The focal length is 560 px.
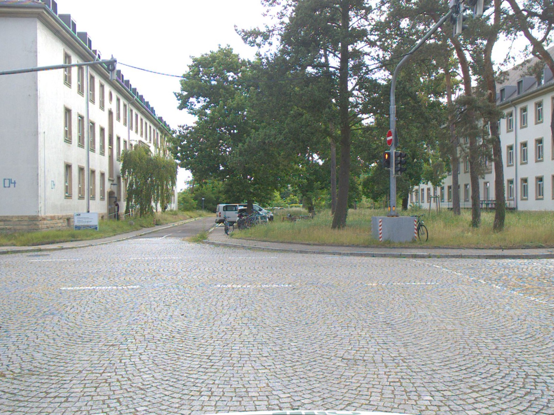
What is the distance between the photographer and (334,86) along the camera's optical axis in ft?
87.2

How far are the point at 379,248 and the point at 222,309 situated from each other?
12.4 meters

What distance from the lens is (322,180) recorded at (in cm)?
6411

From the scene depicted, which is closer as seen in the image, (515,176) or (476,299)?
(476,299)

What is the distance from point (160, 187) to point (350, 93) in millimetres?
29797

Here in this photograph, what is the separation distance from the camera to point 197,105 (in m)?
43.2

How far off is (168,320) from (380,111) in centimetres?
2005

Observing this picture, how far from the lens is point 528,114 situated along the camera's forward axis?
183 ft

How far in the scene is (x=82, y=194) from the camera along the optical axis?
40125 mm

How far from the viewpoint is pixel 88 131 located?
1616 inches

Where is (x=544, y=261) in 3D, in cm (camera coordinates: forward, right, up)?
(1544, 744, -144)

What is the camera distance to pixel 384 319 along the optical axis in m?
7.74

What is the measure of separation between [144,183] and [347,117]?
2966 cm

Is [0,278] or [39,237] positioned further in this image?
[39,237]

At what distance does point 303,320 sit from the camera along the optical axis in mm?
7707

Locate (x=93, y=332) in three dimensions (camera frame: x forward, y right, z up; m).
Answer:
(7.01, -2.28, -1.49)

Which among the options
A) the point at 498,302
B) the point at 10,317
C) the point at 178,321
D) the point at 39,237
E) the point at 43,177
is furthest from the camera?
the point at 43,177

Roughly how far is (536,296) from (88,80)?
1488 inches

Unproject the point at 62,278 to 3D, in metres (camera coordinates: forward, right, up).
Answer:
(12.42, -4.73, -1.49)

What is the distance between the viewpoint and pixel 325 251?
19.8 meters

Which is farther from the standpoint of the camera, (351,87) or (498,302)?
(351,87)

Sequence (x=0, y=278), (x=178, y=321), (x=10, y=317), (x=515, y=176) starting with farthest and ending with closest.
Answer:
(x=515, y=176)
(x=0, y=278)
(x=10, y=317)
(x=178, y=321)

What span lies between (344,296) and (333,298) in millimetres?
305
